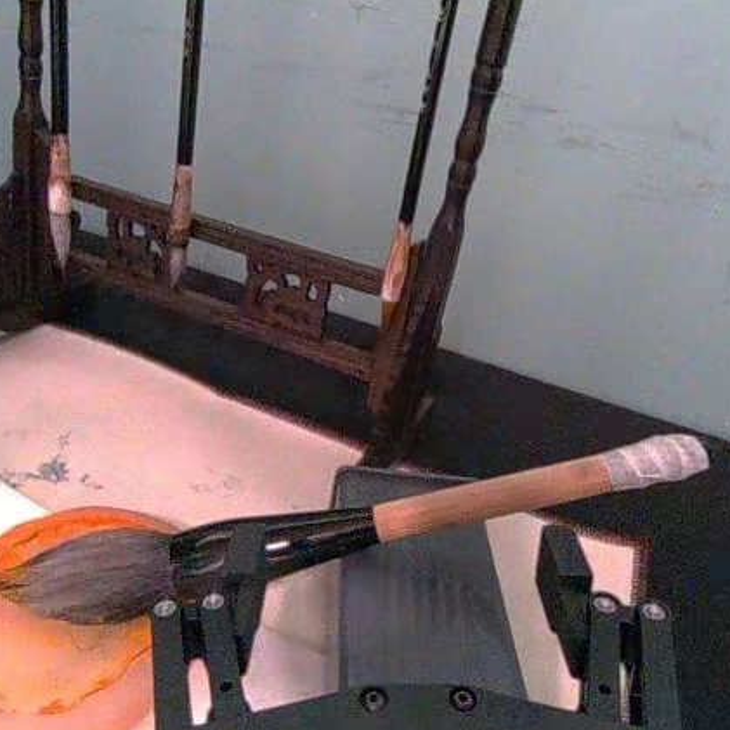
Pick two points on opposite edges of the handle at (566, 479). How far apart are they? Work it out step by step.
Actual size ≈ 11.3 cm
Endpoints: (375, 520), (704, 450)
Apparent size = √((704 - 375)² + (520 - 450)²) = 336 px
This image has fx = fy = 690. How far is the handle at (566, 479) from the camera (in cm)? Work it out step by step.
Distance = focal length × actual size / apparent size = 690 × 11.3 / 336 = 23.2 cm
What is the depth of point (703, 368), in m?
0.452
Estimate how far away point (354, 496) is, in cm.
27.3
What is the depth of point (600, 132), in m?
0.424
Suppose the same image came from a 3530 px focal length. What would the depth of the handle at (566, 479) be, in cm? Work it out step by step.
Distance = focal length × actual size / apparent size = 3530 × 11.3 / 336 = 118.7 cm
